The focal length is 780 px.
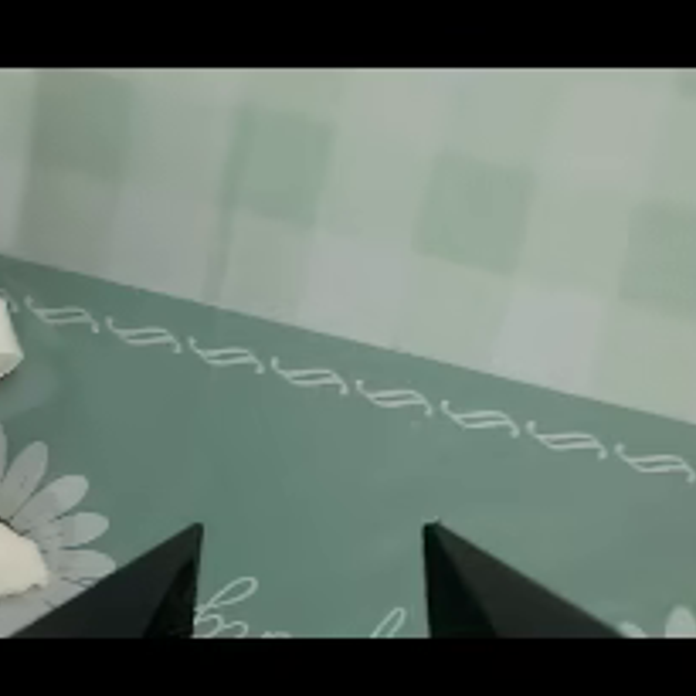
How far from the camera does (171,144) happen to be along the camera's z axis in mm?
316

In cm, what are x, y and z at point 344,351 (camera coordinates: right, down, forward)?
(-0.1, 0.1, 32.2)

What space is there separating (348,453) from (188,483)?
2.74 inches

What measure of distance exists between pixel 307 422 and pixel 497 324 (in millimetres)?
87

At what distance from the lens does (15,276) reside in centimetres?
32.4

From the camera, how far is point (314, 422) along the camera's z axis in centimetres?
32.4

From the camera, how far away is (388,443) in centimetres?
32.4

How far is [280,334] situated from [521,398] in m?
0.102

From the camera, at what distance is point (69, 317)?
32.4 cm

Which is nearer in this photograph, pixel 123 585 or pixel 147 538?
pixel 123 585

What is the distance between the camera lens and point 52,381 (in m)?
0.327

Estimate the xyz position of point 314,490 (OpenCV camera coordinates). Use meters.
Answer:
(-0.014, 0.060, 0.326)

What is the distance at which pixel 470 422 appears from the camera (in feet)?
1.058

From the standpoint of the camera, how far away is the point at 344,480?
0.325 m

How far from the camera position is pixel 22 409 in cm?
32.7

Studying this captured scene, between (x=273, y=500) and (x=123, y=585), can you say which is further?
(x=273, y=500)

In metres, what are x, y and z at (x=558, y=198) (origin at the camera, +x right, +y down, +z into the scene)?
(0.082, -0.058, 0.312)

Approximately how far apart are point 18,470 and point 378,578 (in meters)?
0.162

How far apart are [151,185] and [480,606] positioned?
0.229 m

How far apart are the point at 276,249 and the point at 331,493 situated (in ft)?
0.342
